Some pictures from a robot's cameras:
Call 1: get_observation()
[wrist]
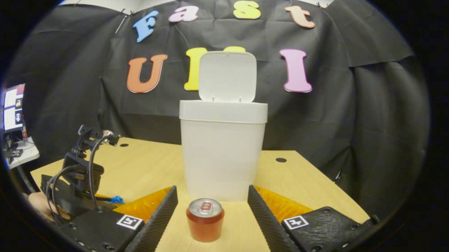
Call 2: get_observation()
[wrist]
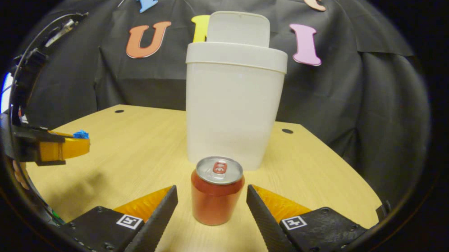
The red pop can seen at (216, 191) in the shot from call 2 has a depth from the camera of 14 centimetres.
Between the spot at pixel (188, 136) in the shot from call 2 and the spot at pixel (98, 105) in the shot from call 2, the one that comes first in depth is the spot at pixel (188, 136) in the shot from call 2.
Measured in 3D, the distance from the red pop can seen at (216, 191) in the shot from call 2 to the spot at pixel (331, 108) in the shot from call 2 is 85 centimetres.
